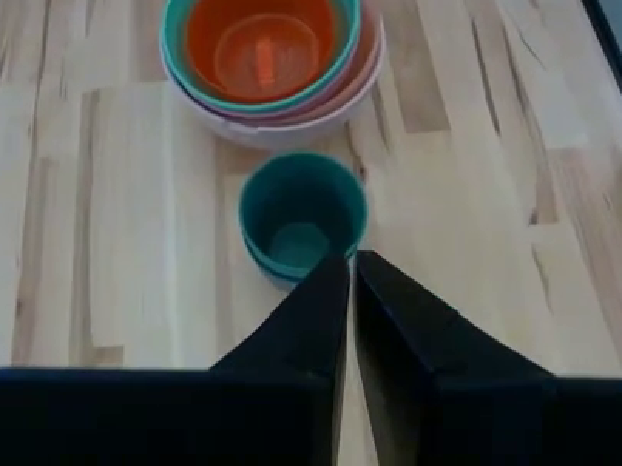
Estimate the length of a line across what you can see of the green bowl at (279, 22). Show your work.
Physical size ≈ 15.2 cm
Edges: (162, 22), (358, 22)
Size in the image = 358 - 162 = 196 px
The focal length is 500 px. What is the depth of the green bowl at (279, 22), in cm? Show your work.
Depth = focal length · physical size / size in the image = 500 · 15.2 / 196 = 38.8 cm
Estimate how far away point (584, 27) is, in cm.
53.7
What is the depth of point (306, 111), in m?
0.376
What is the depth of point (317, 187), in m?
0.349
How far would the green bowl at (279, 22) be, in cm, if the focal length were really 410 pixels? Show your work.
Depth = focal length · physical size / size in the image = 410 · 15.2 / 196 = 31.8 cm
